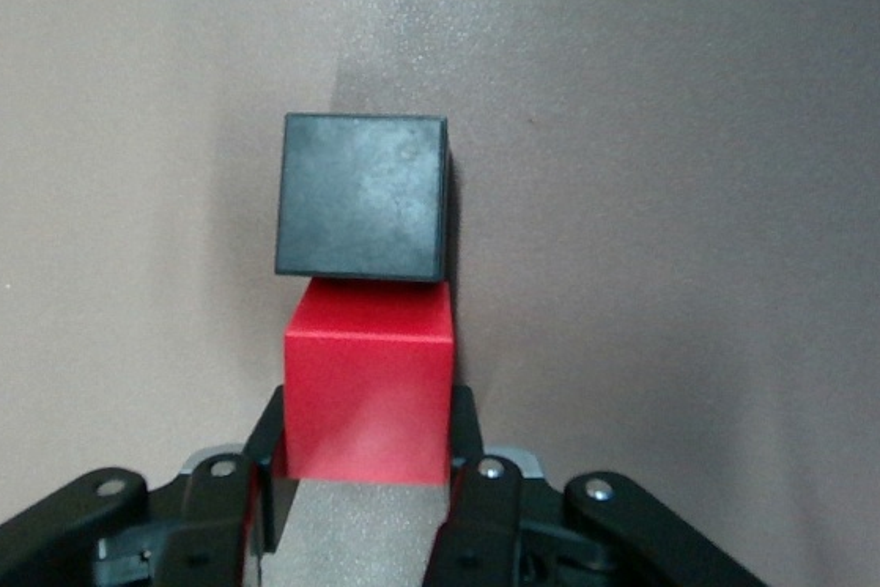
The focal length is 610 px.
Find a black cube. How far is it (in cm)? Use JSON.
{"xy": [362, 177], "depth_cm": 13.1}
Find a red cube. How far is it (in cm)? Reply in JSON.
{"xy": [369, 343], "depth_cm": 12.7}
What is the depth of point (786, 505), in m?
0.161
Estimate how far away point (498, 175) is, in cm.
16.9
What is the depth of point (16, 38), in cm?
18.5
